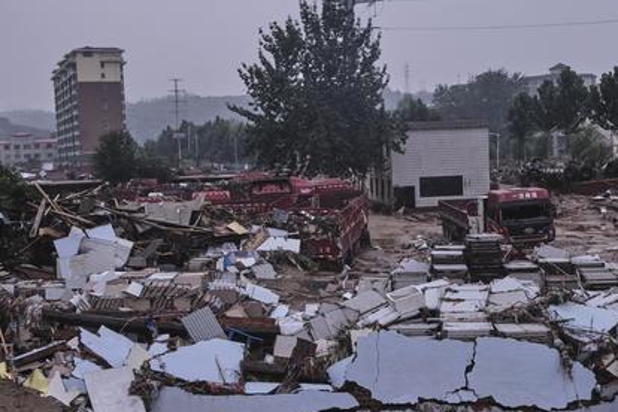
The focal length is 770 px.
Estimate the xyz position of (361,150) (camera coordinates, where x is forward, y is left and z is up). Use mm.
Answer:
(35087, -2420, 2550)

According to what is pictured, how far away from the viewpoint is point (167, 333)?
1167 centimetres

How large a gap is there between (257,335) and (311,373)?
55.7 inches

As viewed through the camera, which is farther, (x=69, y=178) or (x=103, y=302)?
(x=69, y=178)

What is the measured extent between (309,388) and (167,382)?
6.30ft

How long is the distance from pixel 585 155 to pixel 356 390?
4430cm

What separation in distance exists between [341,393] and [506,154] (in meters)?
67.7

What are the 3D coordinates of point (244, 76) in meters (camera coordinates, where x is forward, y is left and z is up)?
(37.46, 3.16, 6.26)

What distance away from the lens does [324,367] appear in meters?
10.5

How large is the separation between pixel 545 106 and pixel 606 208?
21304mm

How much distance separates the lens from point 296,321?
461 inches

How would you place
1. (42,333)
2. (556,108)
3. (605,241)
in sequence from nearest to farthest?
(42,333), (605,241), (556,108)

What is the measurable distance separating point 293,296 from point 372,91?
78.0ft

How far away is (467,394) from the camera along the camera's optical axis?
968 centimetres

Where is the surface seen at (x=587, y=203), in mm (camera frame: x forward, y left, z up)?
(32911, -11970, 91)

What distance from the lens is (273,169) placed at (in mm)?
38288

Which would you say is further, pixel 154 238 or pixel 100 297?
pixel 154 238

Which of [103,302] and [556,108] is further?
[556,108]

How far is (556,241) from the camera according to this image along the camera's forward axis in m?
23.4

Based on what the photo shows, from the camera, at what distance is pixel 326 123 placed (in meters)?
34.8

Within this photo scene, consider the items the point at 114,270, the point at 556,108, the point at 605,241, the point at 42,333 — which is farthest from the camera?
the point at 556,108

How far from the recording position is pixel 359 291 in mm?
13388

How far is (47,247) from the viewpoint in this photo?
660 inches
